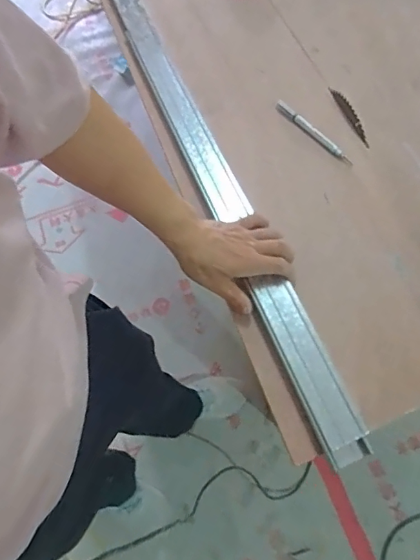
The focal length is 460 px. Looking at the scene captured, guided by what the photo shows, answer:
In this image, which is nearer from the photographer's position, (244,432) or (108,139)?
(108,139)

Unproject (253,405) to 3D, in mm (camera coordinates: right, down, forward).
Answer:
(118, 322, 1255)

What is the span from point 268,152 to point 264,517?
930mm

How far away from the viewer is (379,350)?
566 mm

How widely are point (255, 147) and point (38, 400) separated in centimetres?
46.7

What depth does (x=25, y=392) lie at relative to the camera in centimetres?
35.7

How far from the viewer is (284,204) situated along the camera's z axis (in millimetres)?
650

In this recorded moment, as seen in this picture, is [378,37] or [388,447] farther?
[388,447]

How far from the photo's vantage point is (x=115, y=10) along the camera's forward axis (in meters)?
0.80

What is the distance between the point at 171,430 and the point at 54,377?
77.2 cm

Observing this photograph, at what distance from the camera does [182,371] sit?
1280 millimetres

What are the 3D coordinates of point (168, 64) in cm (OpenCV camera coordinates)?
(-7.1, -36.6, 73.8)

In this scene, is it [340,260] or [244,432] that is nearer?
[340,260]

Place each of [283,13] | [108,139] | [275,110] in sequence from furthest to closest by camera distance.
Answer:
[283,13] → [275,110] → [108,139]

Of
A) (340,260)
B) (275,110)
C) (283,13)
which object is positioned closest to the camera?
(340,260)

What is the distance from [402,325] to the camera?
57.2 cm

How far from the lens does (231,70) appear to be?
74.4cm

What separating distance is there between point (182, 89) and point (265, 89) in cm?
13.7

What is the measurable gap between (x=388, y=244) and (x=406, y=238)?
2.7 cm

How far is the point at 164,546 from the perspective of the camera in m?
1.21

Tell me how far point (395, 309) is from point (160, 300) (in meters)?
0.90

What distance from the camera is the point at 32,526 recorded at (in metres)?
0.43

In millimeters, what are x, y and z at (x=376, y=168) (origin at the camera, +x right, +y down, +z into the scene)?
(250, -166, 655)
